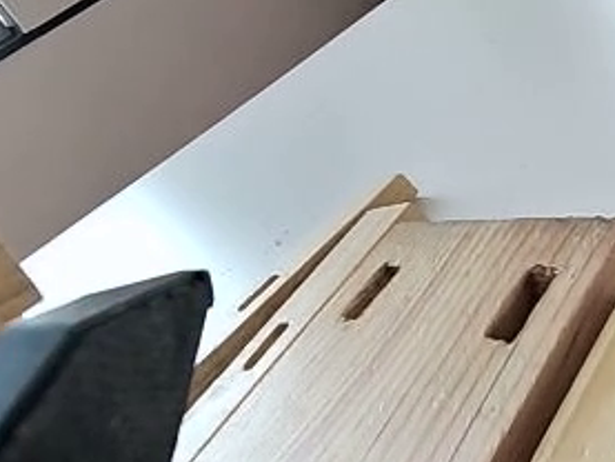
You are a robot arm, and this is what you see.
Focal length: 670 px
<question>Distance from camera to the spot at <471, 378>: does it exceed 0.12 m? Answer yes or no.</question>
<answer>yes</answer>
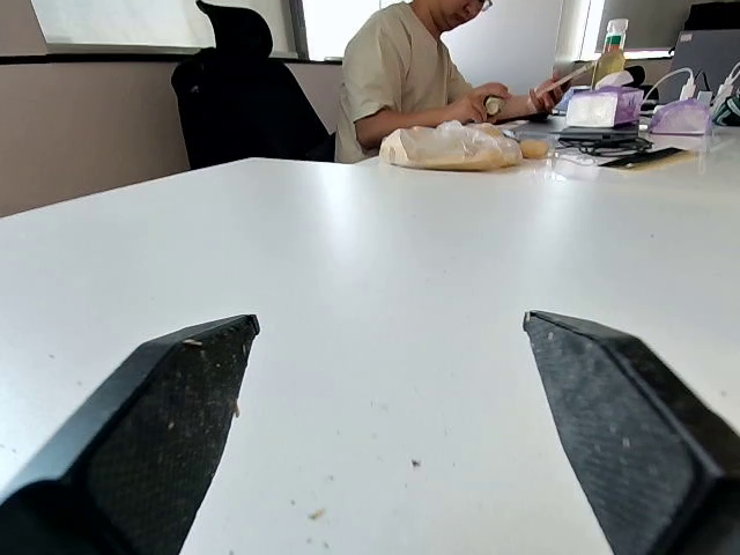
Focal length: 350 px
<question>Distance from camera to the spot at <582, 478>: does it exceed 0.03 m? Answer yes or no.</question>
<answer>yes</answer>
